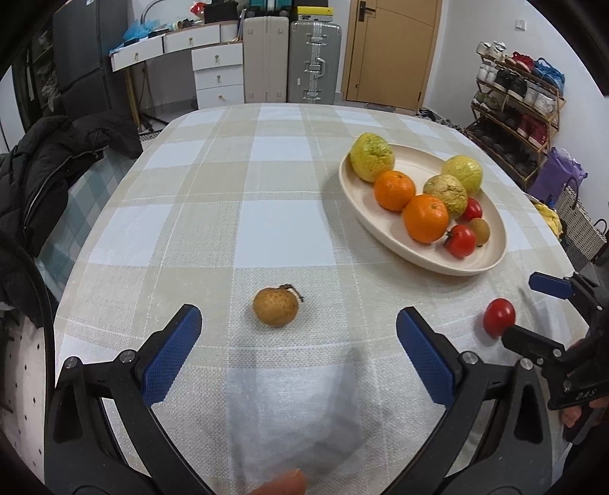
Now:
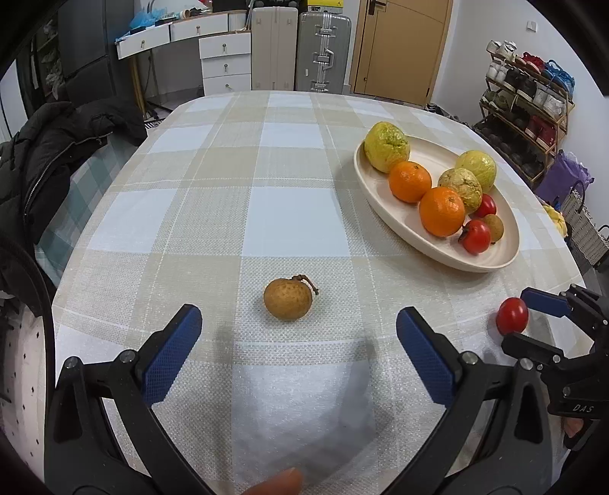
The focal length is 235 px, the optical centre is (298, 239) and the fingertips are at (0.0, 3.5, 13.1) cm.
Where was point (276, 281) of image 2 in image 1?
[264, 290]
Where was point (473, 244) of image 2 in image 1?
[458, 248]
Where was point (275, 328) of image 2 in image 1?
[265, 334]
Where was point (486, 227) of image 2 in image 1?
[471, 231]
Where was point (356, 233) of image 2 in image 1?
[342, 243]
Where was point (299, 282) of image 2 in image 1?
[285, 291]
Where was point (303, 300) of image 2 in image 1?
[289, 307]
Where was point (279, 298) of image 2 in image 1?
[267, 305]
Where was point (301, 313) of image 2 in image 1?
[288, 319]
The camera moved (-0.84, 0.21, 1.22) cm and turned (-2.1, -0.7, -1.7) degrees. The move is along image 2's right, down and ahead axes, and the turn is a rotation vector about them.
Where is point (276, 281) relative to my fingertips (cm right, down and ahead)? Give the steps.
Match in image 1: (264, 290)
Lens distortion: too large to triangulate
Depth by eye ≈ 14.6 cm
Right of the camera = (x - centre x) · depth / focal length = (276 - 298) · 14.6 / 235 = -1.4 cm
Down from the camera = (y - centre y) · depth / focal length = (281 - 239) · 14.6 / 235 = 2.6 cm
Offset = (right, down, depth) - fingertips = (-1.4, 2.6, 14.6) - (0.0, 3.5, 13.1) = (-1.4, -0.9, 1.5) cm
Between the fingers? no
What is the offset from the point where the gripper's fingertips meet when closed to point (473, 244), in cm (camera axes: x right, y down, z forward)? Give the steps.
Match in image 1: (458, 248)
Lens distortion: too large to triangulate
Depth by eye ≈ 18.4 cm
Right of the camera ≈ 17.2 cm
Down from the camera ≈ 0.5 cm
Offset = (right, down, depth) - fingertips = (17.2, 0.5, 18.4) - (0.0, 3.5, 13.1) = (17.2, -3.0, 5.3) cm
Between the fingers? no
